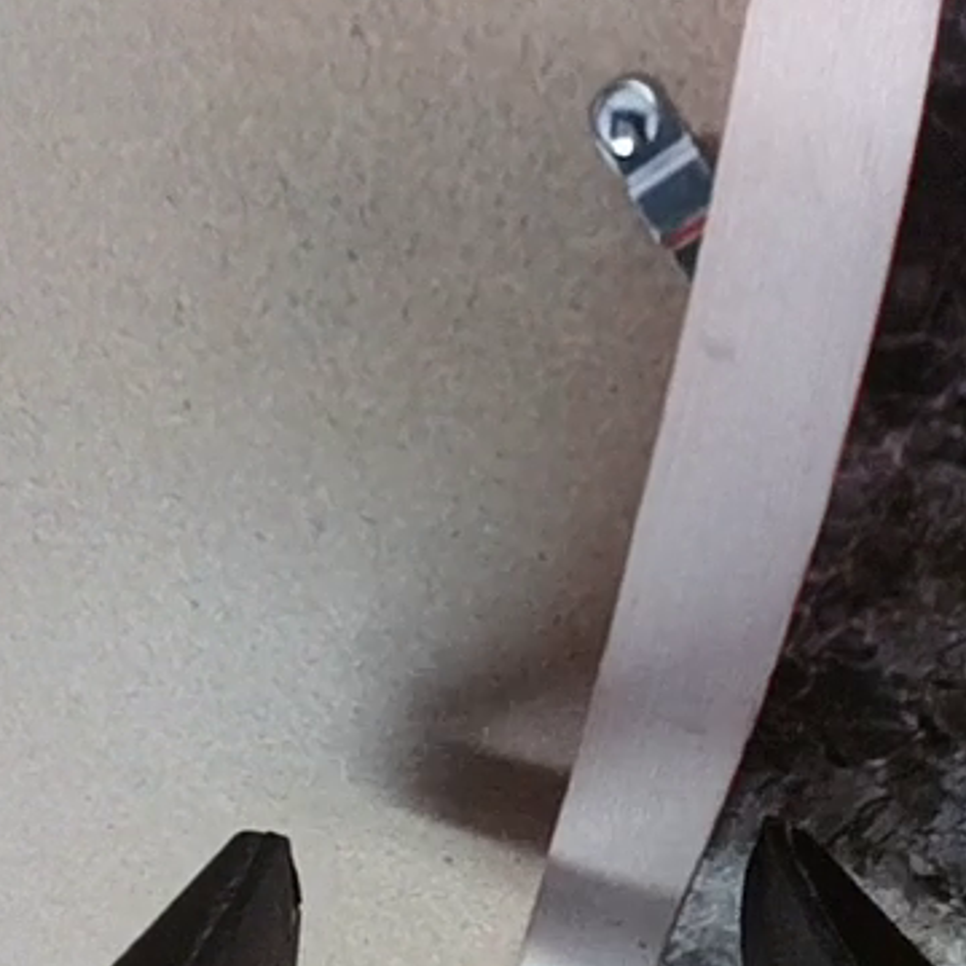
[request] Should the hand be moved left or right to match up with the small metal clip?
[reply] right
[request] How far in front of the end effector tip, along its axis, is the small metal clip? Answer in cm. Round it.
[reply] 3
